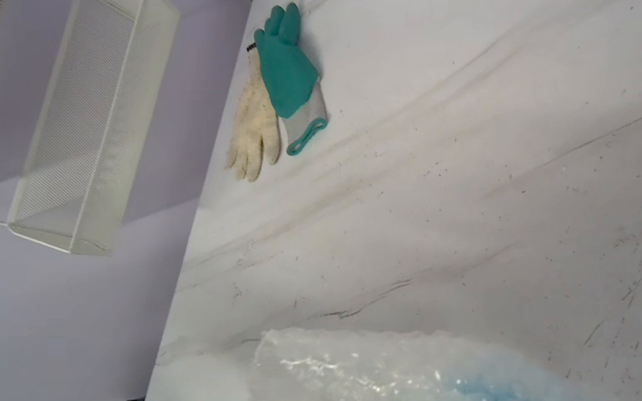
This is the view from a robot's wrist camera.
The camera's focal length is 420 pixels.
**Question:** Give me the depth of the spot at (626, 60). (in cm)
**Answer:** 30.3 cm

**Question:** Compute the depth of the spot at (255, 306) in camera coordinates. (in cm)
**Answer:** 54.5 cm

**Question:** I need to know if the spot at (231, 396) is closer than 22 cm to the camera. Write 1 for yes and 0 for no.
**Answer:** 0

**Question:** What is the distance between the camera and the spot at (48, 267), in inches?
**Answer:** 25.2 in

